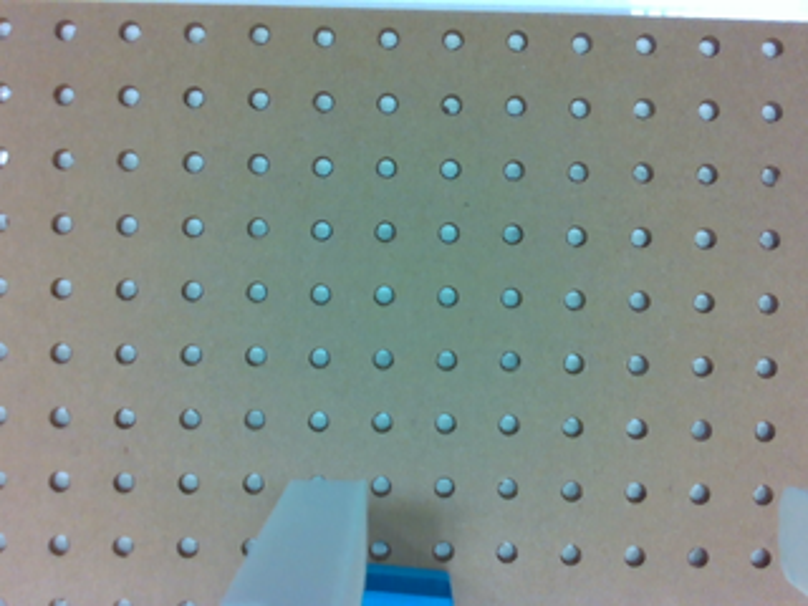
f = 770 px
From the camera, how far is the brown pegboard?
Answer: 49.2 cm.
